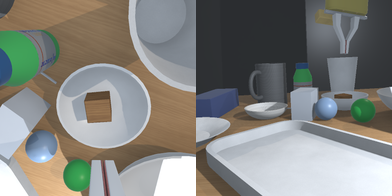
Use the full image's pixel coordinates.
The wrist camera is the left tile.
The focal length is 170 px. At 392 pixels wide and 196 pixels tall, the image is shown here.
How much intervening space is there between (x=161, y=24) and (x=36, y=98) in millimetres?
167

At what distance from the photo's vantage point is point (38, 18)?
0.186 meters

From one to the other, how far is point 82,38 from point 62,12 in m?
0.034

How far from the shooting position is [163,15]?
0.174 meters

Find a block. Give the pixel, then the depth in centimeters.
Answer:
[15,122], 17.6 centimeters

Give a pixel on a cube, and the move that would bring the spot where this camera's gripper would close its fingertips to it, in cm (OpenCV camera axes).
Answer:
[98, 107], offset (-0.2, -3.2, 8.5)

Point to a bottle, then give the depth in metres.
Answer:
(7,59), 0.109 metres

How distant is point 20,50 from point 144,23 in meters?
0.126

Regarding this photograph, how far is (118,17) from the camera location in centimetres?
18.1

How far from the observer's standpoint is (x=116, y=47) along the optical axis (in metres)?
0.193

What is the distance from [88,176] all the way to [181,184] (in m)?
0.140

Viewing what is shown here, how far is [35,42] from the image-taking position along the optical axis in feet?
0.463

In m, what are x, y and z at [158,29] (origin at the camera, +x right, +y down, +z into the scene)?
(0.062, -0.071, 0.179)

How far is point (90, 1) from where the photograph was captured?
0.177 m

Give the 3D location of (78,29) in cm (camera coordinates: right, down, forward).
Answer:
(-2.2, -7.7, 18.8)

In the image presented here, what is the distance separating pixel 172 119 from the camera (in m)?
0.222

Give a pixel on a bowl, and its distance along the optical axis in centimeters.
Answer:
(123, 105), 21.5 centimeters

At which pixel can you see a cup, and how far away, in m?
[177, 41], 0.167 m

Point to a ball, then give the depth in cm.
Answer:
(41, 146), 20.9 cm

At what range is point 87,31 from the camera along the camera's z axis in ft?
0.617
